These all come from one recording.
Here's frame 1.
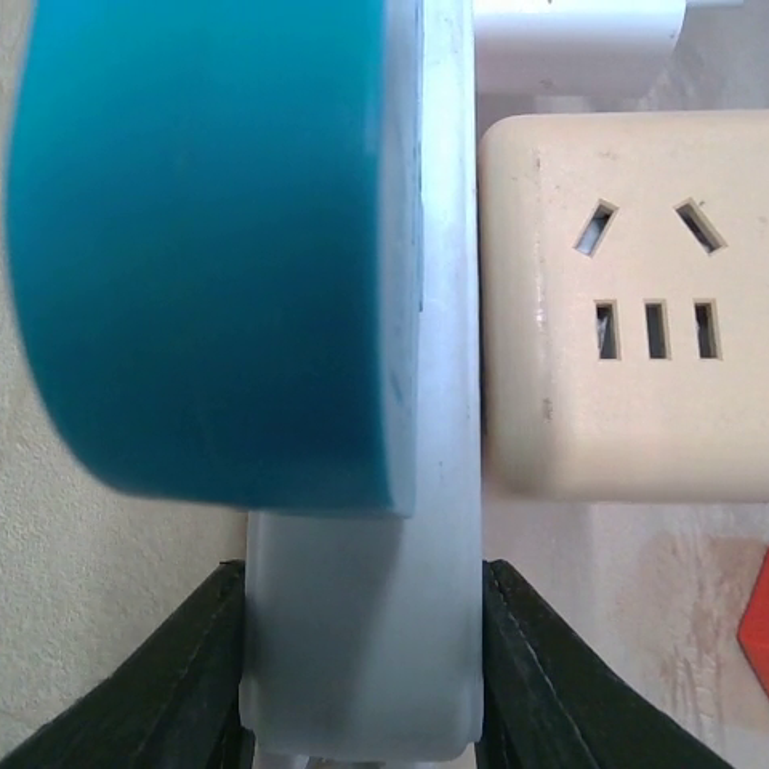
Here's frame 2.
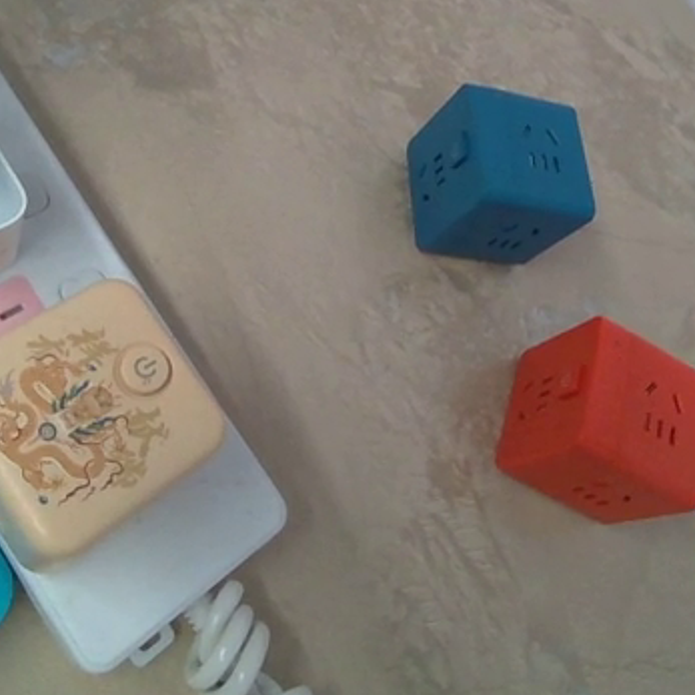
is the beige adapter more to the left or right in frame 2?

left

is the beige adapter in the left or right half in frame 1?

right

